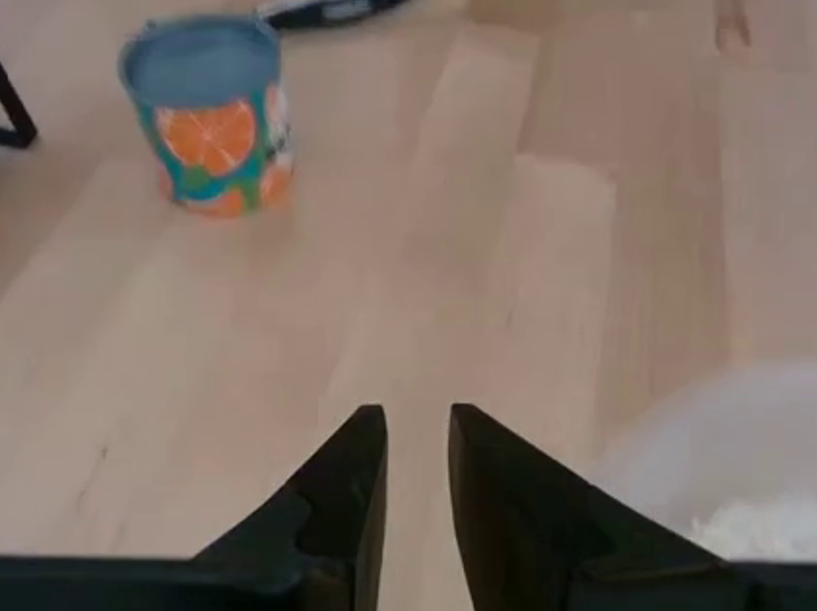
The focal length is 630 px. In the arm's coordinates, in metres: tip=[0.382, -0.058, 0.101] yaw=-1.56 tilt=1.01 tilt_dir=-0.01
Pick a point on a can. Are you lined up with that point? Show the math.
Can: pixel (200, 61)
Going straight down, the gripper lands at: (379, 588)
Gap right in the image ≈ -0.074 m
Gap up in the image ≈ 0.193 m
Image right, in the arm's axes = (cos(yaw), sin(yaw)) = (cos(-1.56), sin(-1.56)) = (0.011, -1.000)
Image up, in the arm's axes = (-sin(yaw), cos(yaw)) = (1.000, 0.011)
Move = gap right × image right + gap up × image up = -0.074 × (0.011, -1.000) + 0.193 × (1.000, 0.011) = (0.192, 0.076) m
Goal = tip + move = (0.382, -0.058) + (0.192, 0.076) = (0.574, 0.018) m
Length of the move = √(0.192² + 0.076²) = 0.206 m
Lined up (within 0.02 m)? 0.206 ≥ 0.02, so no
